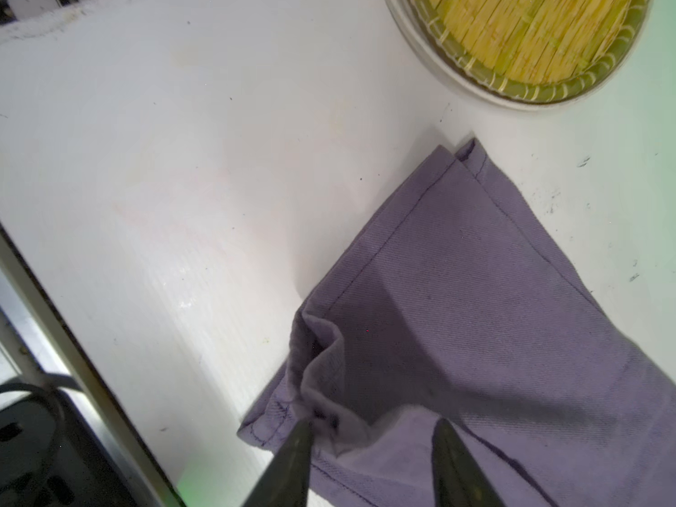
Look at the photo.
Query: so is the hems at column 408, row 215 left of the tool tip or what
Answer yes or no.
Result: no
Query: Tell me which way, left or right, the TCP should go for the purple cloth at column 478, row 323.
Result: I'm going with right.
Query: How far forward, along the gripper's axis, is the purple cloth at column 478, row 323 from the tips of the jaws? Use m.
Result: 0.106 metres in the pointing direction.
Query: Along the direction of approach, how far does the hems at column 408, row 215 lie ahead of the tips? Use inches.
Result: 4.7 inches in the pointing direction.
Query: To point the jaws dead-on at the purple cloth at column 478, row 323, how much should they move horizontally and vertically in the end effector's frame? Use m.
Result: You'd move 0.074 metres right and 0.043 metres down.
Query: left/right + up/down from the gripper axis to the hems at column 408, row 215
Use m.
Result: It's 0.024 metres right and 0.025 metres up in the gripper's frame.
